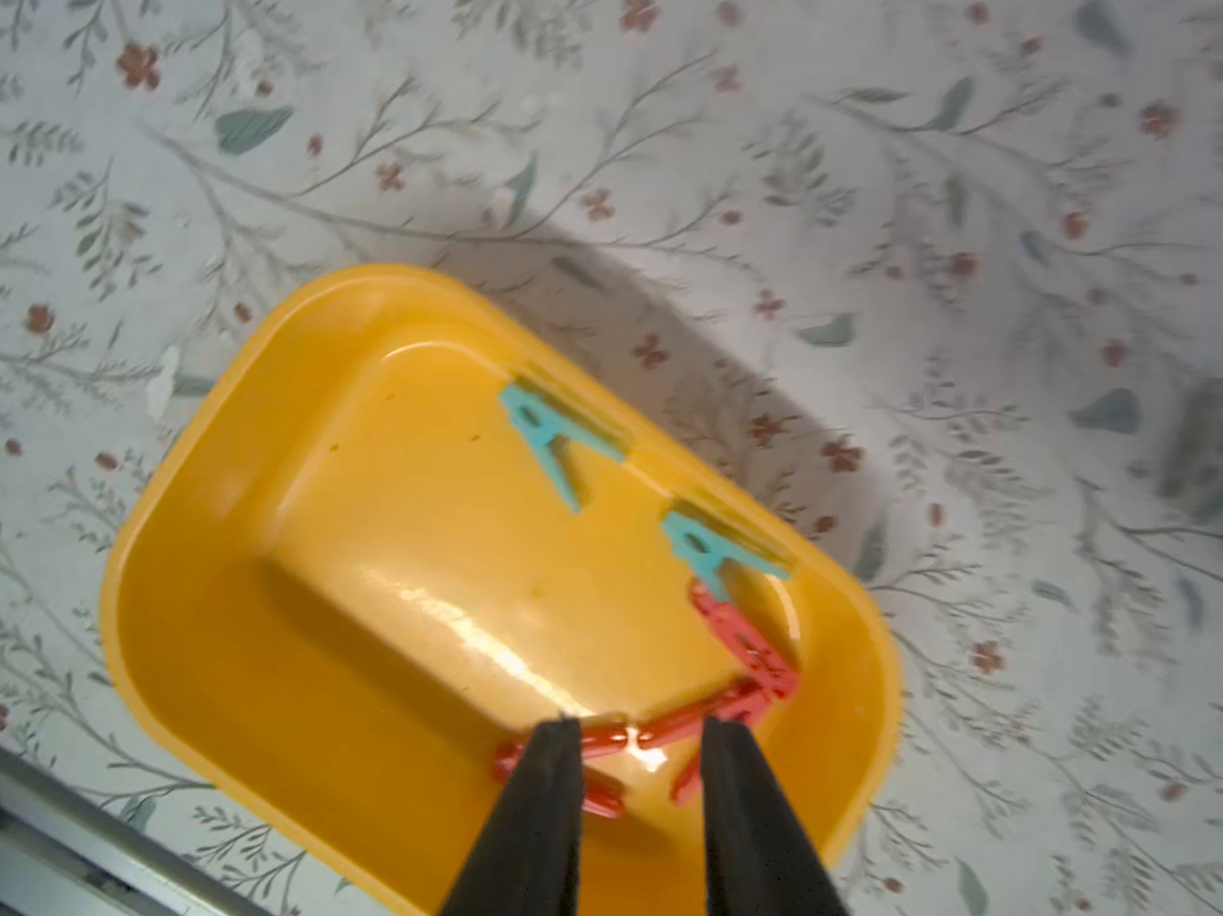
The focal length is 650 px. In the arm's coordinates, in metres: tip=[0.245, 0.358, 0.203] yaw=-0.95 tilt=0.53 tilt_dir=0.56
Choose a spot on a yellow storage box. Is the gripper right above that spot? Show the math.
Yellow storage box: at (323, 628)
Going straight down, the gripper lands at: (627, 553)
Gap right in the image ≈ -0.125 m
Gap up in the image ≈ -0.027 m
Image right, in the arm's axes = (cos(yaw), sin(yaw)) = (cos(-0.95), sin(-0.95)) = (0.582, -0.813)
Image up, in the arm's axes = (-sin(yaw), cos(yaw)) = (0.813, 0.582)
Move = gap right × image right + gap up × image up = -0.125 × (0.582, -0.813) + (-0.027) × (0.813, 0.582) = (-0.095, 0.086) m
Goal = tip + move = (0.245, 0.358) + (-0.095, 0.086) = (0.150, 0.444) m
Length of the move = √((-0.095)² + 0.086²) = 0.128 m
Lined up (within 0.02 m)? 0.128 ≥ 0.02, so no
